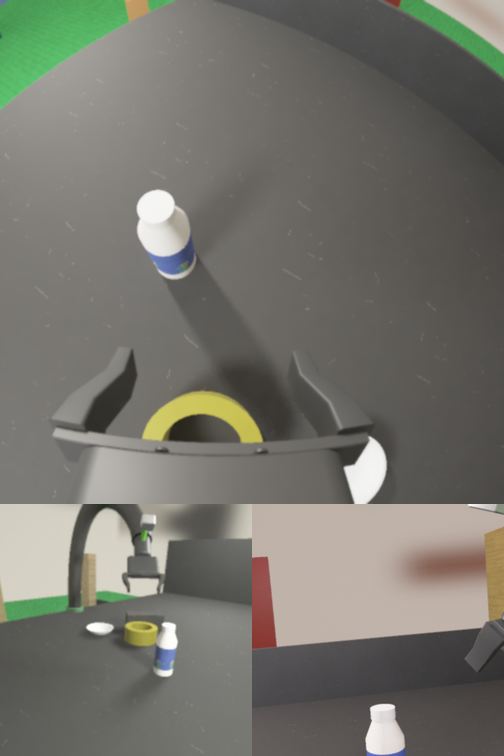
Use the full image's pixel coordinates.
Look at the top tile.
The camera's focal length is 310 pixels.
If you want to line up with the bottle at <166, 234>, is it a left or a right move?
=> left
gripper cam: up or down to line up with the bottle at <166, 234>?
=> up
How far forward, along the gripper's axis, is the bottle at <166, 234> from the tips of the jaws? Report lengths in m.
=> 0.13
